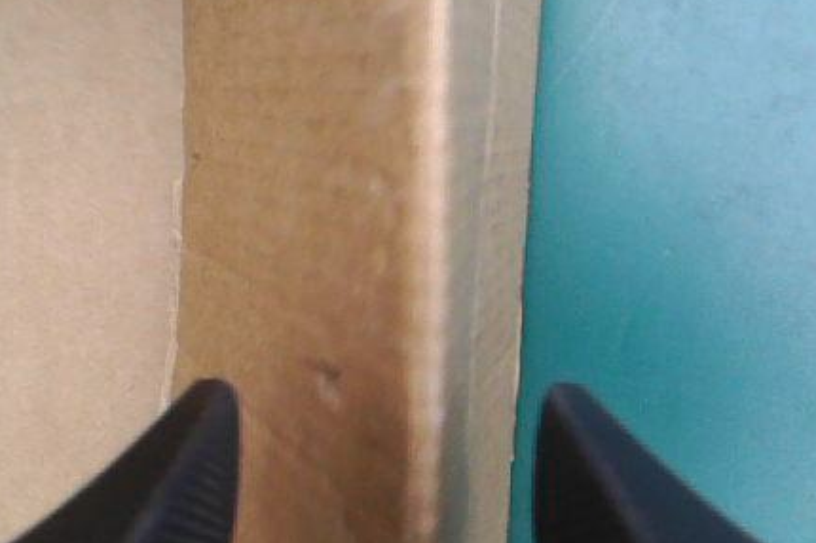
Input: How far is the teal-green cover at pixel (754, 264) from the end of the gripper fingers?
1. 5.7 centimeters 2. 11.0 centimeters
Output: 2. 11.0 centimeters
